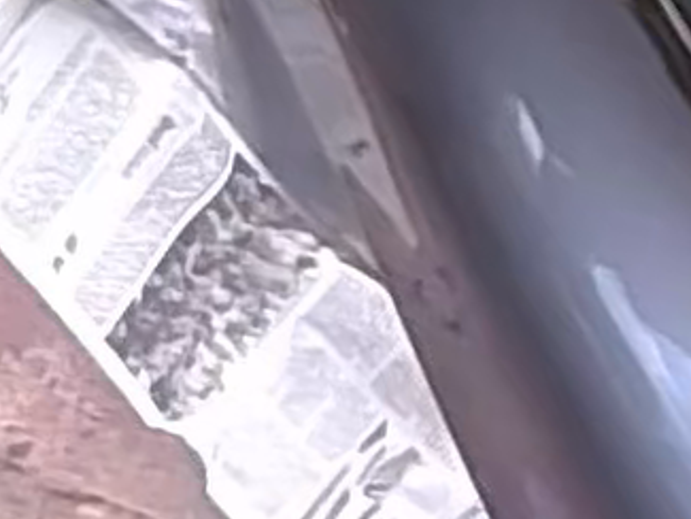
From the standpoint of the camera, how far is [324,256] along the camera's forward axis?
2.658 ft

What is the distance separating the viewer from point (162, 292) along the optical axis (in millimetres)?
851

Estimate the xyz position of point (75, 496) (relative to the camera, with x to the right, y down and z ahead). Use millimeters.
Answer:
(-176, 154, 1003)

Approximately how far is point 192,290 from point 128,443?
0.20 m

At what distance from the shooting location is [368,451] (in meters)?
0.80

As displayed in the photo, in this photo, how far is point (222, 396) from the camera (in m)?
0.84

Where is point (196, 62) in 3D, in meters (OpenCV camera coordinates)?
(-0.081, -0.108, 0.841)

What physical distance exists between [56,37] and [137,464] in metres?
0.29

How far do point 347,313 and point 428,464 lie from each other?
0.09m

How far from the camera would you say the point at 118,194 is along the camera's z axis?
2.835ft

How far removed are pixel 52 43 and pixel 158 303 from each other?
0.545 feet

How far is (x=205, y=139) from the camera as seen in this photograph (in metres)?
0.83

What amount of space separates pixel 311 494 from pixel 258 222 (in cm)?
14.5

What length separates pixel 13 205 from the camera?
898 millimetres

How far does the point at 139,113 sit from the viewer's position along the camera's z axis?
856mm

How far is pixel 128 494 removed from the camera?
3.295 ft

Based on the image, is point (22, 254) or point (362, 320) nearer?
point (362, 320)

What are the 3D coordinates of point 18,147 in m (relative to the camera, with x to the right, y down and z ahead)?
(-0.192, -0.065, 0.893)

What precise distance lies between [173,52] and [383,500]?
0.27m
